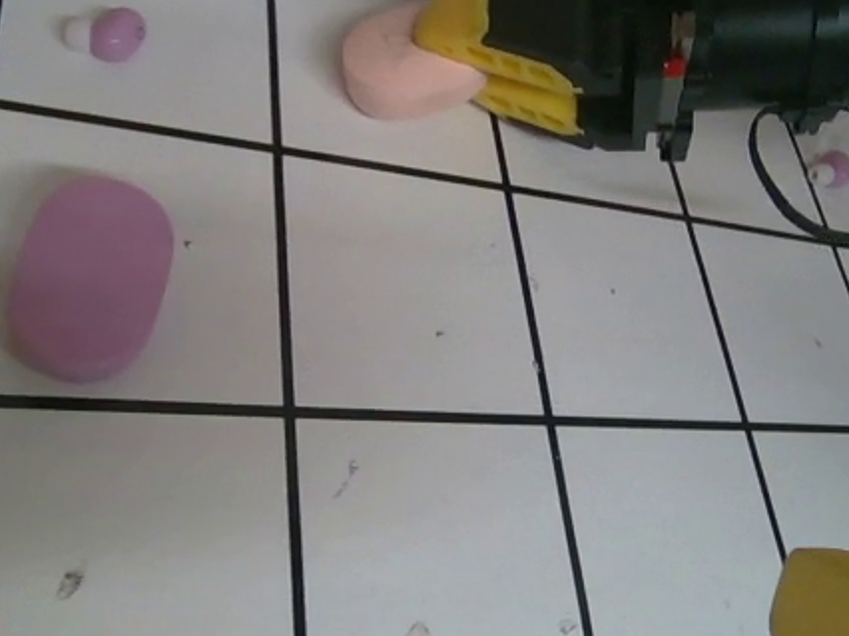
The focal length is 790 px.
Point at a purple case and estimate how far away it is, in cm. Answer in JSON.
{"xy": [92, 280], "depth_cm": 21.8}
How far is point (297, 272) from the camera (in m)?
0.273
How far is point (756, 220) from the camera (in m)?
0.389
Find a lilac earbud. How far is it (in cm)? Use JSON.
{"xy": [116, 32], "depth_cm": 27.3}
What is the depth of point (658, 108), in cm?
27.4
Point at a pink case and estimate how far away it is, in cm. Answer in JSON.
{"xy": [393, 66], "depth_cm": 30.4}
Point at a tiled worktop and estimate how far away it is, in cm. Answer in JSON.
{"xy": [614, 415], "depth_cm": 30.2}
